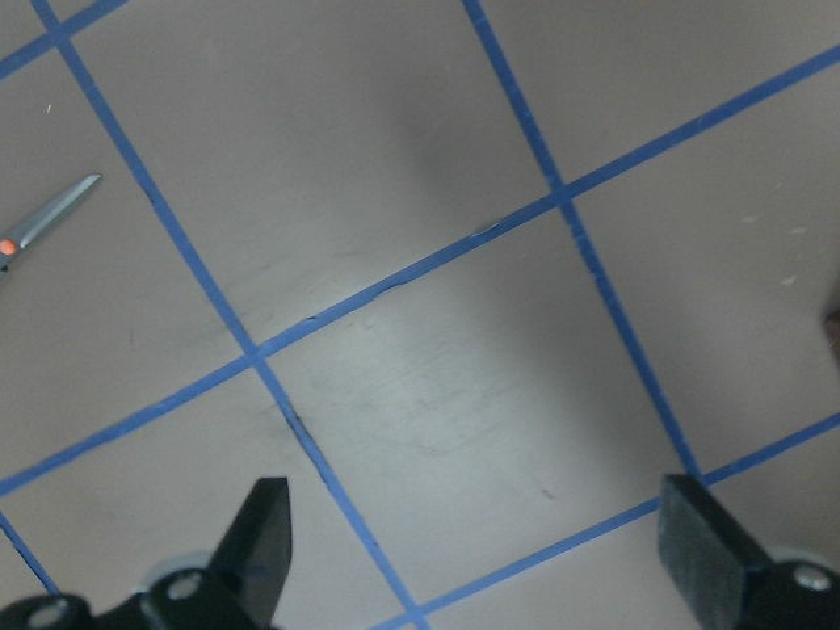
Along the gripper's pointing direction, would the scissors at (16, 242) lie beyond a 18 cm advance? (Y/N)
Y.
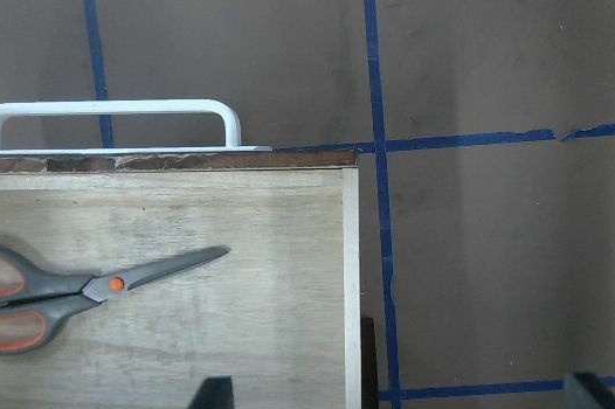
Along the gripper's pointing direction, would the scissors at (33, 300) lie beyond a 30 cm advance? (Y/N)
N.
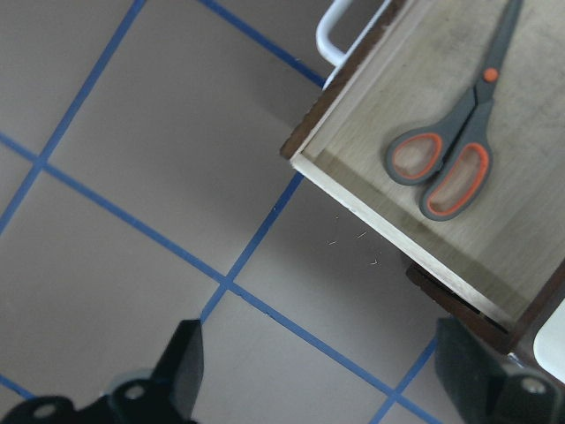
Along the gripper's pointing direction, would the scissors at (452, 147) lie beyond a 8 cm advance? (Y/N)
Y.
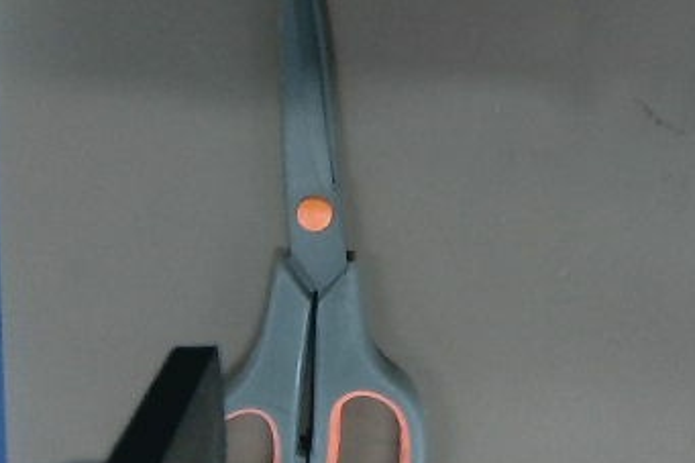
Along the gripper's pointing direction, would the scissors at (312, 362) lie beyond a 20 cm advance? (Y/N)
N.
